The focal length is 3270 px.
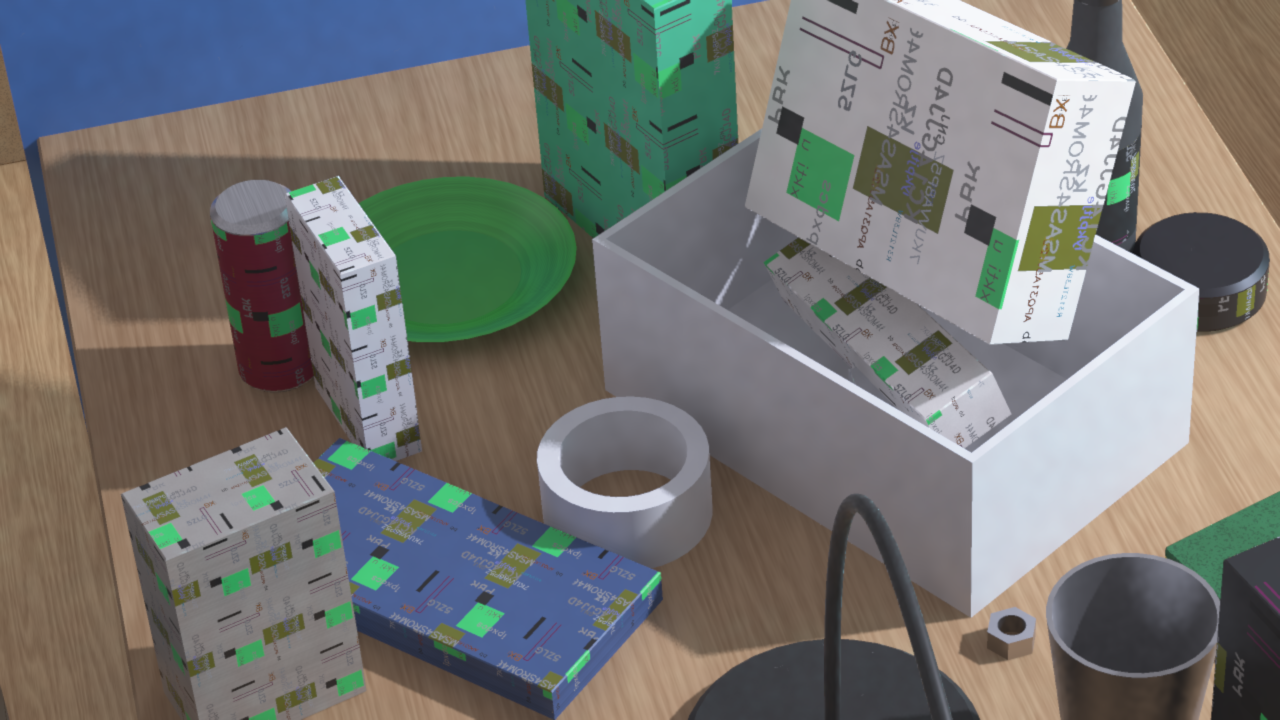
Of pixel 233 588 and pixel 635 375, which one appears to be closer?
pixel 233 588

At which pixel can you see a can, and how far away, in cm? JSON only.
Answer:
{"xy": [261, 285], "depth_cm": 199.6}

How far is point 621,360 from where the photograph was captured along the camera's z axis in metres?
2.009

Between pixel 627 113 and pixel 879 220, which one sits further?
pixel 627 113

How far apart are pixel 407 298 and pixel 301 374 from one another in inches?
4.03

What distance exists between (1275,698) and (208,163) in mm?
923

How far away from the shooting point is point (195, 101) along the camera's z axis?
2294 mm

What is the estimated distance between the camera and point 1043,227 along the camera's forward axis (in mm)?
1836

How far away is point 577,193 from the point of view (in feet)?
7.049

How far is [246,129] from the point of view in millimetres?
2274

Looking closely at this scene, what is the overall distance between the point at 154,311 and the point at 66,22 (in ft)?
0.772

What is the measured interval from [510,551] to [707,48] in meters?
0.335

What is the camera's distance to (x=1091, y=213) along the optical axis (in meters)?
1.856

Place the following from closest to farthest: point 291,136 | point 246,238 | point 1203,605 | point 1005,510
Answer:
point 1203,605
point 1005,510
point 246,238
point 291,136

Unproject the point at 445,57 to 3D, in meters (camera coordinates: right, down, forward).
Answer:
(-0.138, -0.215, 2.321)

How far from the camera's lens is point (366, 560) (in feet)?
6.242

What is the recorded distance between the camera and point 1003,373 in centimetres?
202.7

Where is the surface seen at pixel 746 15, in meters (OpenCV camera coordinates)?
(0.076, -0.247, 2.344)
